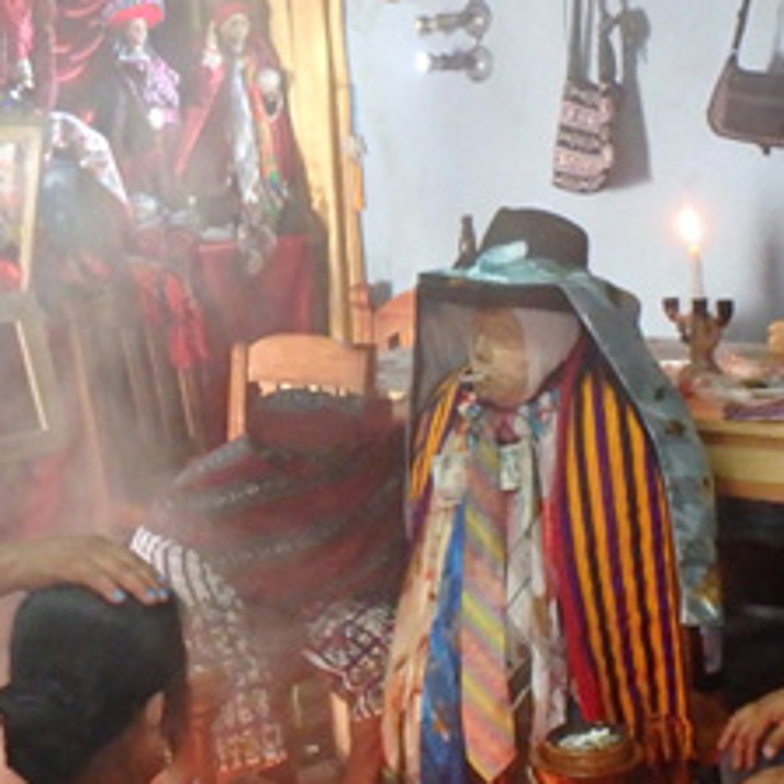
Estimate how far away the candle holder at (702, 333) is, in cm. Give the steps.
Edge pixels: (697, 296), (697, 370)
Actual size: about 20.1 cm
Apparent size = 370 - 296 = 74 px
Focal length: about 1410 px
Distance = focal length * actual size / apparent size = 1410 * 20.1 / 74 = 383.0 cm
